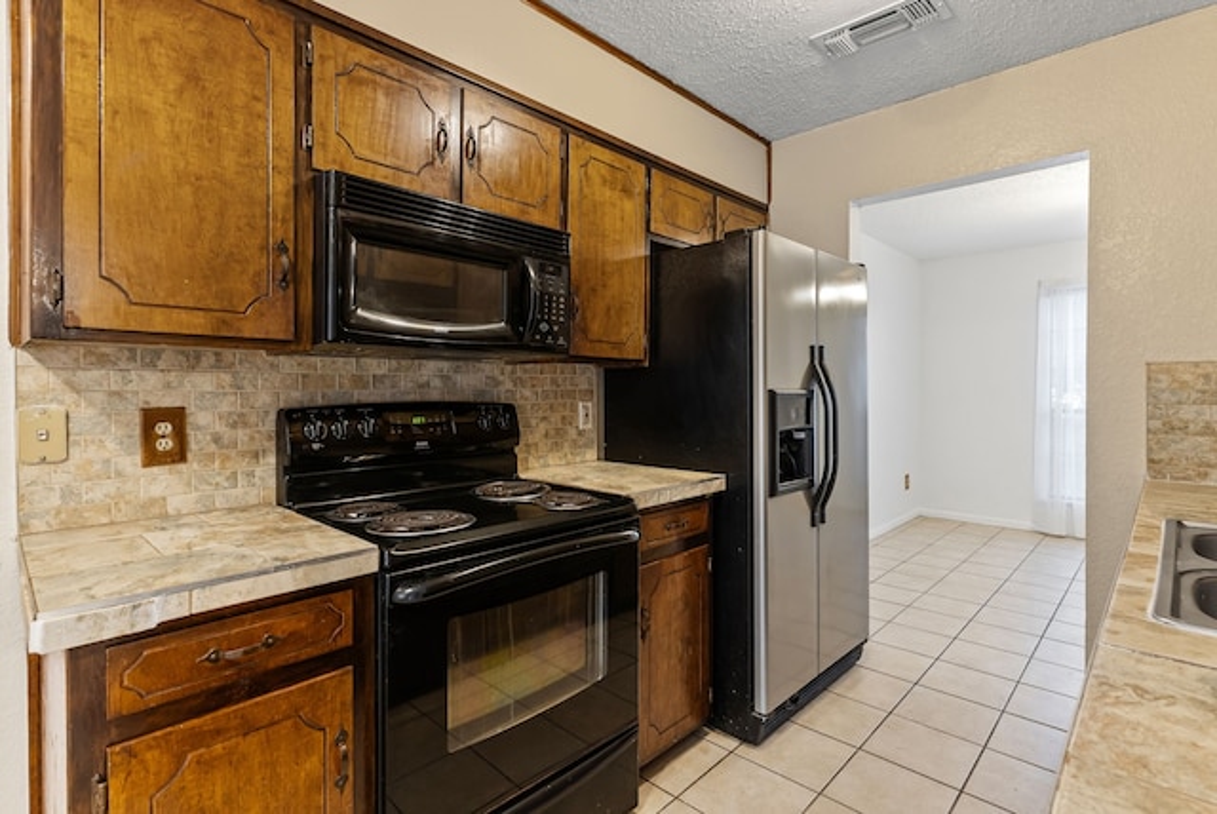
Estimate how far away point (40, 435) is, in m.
1.389
